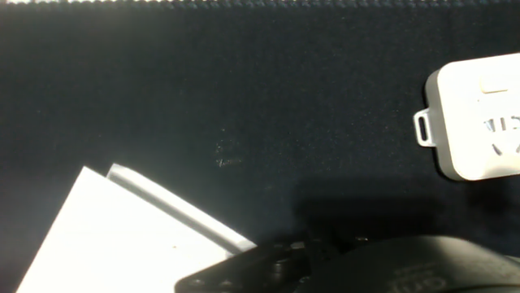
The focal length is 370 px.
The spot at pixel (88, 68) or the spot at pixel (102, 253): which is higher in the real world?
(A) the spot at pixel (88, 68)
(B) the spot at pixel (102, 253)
(B) the spot at pixel (102, 253)
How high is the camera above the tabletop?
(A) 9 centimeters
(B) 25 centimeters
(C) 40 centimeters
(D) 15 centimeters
(B) 25 centimeters
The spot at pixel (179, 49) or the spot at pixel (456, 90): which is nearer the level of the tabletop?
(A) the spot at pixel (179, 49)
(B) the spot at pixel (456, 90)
(A) the spot at pixel (179, 49)
